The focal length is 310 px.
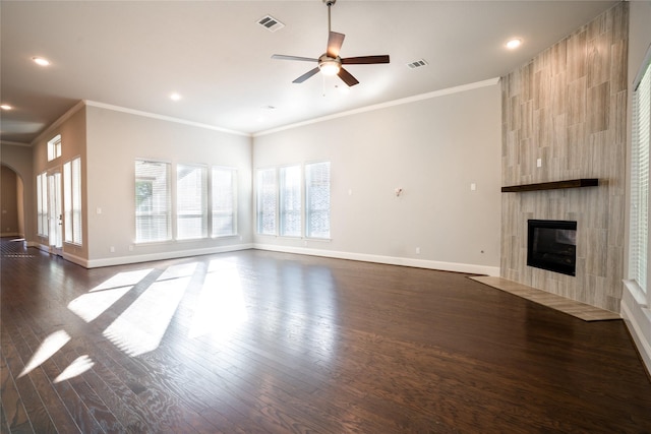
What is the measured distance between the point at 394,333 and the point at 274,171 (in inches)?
265

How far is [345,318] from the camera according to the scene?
3369 millimetres

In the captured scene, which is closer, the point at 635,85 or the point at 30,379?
the point at 30,379

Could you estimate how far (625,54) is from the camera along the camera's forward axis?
11.2 feet

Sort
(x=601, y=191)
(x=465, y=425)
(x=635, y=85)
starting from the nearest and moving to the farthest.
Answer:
1. (x=465, y=425)
2. (x=635, y=85)
3. (x=601, y=191)

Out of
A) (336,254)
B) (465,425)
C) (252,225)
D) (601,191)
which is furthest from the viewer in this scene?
(252,225)

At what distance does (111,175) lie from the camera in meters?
6.64

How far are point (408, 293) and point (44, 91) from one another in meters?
7.39

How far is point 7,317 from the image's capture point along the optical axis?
343cm

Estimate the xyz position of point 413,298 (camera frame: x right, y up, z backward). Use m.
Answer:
(1.17, -1.08, -4.12)

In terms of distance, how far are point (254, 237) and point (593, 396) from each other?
27.8 ft

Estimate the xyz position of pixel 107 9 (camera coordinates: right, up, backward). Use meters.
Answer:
(-2.39, 2.28, -3.40)

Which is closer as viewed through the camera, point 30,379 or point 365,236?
point 30,379

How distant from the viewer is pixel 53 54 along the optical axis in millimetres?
4363

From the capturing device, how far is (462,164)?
5.71 m

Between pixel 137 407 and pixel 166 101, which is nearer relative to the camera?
pixel 137 407

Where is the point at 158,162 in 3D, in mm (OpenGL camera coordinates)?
(-3975, 1305, -7371)

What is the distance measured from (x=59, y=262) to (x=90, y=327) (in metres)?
5.24

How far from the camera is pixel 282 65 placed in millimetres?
4793

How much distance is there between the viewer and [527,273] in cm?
476

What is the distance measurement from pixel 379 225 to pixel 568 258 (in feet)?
11.1

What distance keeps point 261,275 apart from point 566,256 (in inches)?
180

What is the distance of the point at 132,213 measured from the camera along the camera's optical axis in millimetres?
6961
